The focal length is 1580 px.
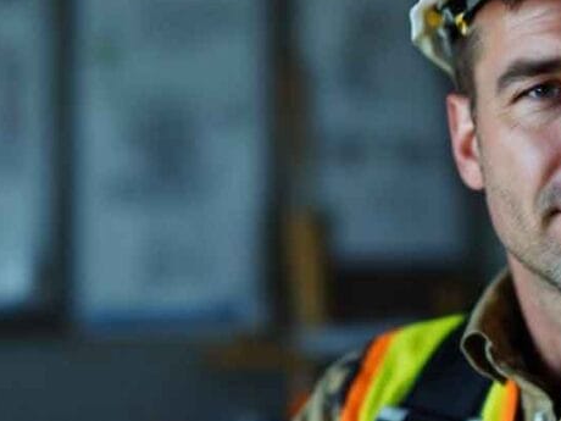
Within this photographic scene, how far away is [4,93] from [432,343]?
1.83 metres

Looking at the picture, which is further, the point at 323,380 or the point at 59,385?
the point at 59,385

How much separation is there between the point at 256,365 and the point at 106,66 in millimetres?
774

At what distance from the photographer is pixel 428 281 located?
401cm

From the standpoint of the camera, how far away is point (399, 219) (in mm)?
3940

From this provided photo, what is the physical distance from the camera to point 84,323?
3.49 m

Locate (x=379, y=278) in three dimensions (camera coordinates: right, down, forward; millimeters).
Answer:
(247, 170, 3923)

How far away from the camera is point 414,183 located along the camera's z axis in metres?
3.97

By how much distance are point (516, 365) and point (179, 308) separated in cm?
207

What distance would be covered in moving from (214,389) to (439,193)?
806 mm

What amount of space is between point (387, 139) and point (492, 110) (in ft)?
7.67

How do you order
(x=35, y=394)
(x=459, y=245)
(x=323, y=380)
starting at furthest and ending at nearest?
(x=459, y=245)
(x=35, y=394)
(x=323, y=380)

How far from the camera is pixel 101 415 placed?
11.5 ft

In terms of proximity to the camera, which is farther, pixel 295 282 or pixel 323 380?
pixel 295 282

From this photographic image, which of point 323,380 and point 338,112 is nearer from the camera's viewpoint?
point 323,380

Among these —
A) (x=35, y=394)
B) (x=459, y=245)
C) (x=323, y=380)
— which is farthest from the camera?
(x=459, y=245)

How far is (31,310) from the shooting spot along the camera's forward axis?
135 inches

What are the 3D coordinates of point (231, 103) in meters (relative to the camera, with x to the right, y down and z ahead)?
(-0.11, -0.25, 3.66)

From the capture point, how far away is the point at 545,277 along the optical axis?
5.03ft

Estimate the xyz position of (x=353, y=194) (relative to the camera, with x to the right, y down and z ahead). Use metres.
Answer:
(0.18, -0.04, 3.86)

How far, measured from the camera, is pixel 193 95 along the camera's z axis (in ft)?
11.9

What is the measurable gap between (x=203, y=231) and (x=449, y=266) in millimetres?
735

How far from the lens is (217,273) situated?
3.67m
